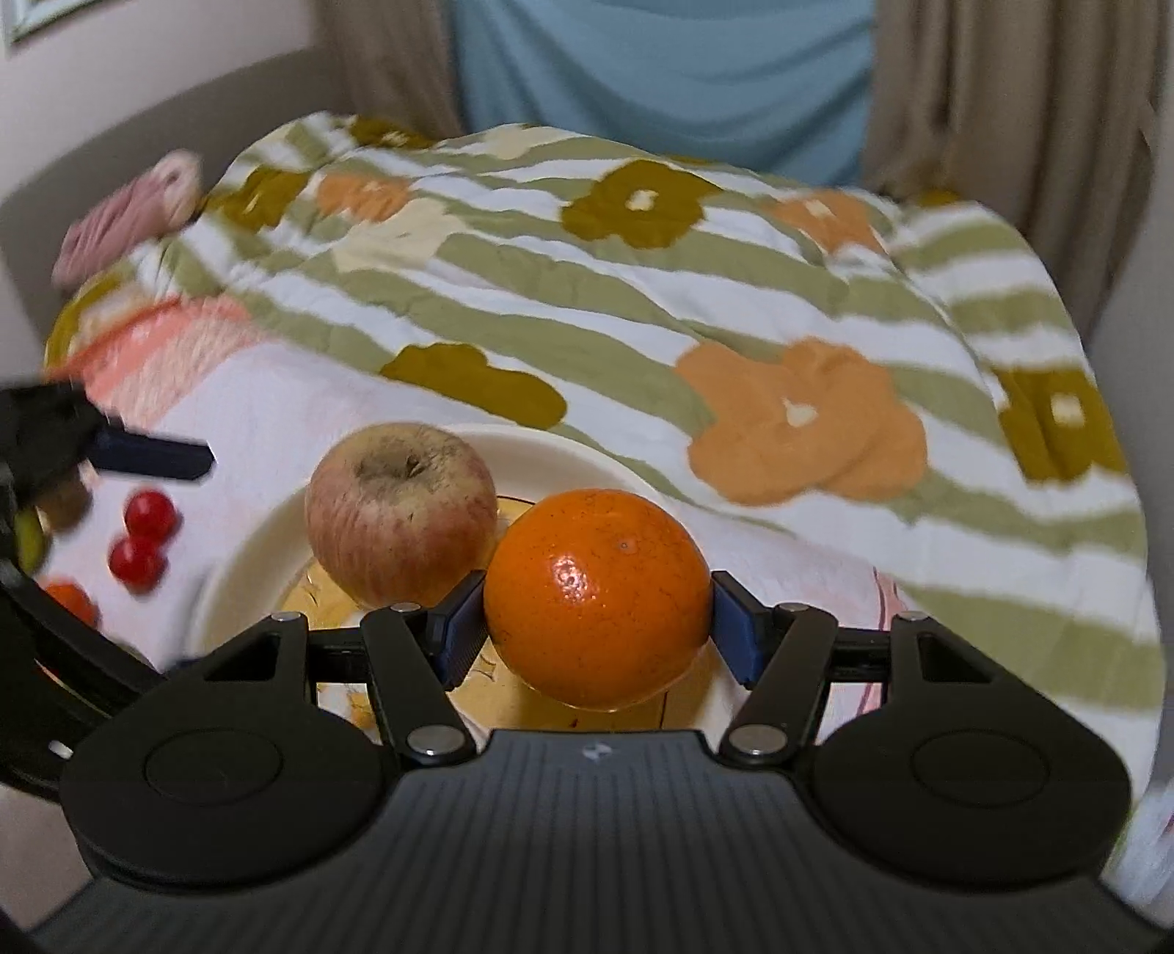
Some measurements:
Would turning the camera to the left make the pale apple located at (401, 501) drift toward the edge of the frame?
No.
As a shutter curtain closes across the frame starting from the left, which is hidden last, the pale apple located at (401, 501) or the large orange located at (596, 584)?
The large orange.
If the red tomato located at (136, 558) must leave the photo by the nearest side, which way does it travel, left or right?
Left.
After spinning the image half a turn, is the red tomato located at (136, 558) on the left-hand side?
No.
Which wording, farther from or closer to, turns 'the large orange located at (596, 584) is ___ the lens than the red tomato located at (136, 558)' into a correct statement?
Closer to.
